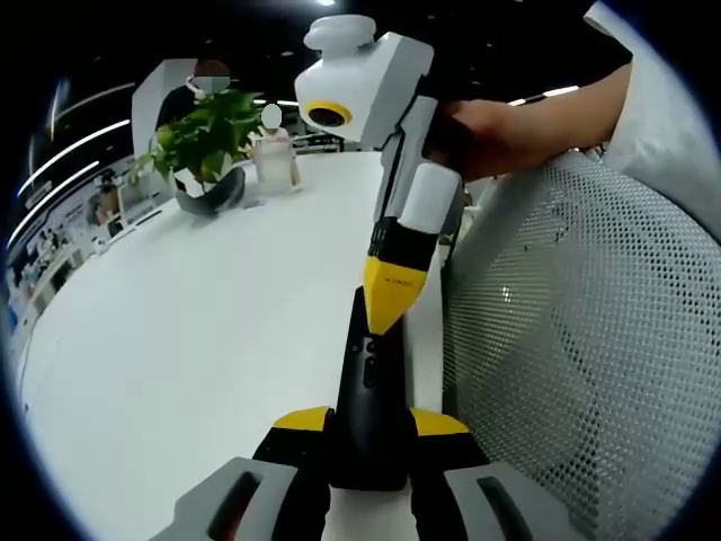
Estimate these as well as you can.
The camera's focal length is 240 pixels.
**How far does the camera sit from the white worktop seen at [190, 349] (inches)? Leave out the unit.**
6.2

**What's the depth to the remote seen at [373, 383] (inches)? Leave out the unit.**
4.9

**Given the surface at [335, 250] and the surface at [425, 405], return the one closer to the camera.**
surface at [425, 405]

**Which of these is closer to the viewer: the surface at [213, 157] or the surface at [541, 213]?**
surface at [541, 213]

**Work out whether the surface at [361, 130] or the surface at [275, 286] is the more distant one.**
surface at [275, 286]

